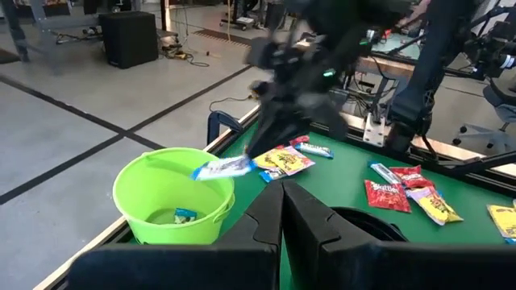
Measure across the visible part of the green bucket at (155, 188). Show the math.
Actual size ≈ 13.9 cm
Edge pixels: (113, 196), (234, 196)
Apparent size = 234 - 113 = 121 px
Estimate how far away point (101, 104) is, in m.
2.42
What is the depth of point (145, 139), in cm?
203.6
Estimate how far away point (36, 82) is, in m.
2.60
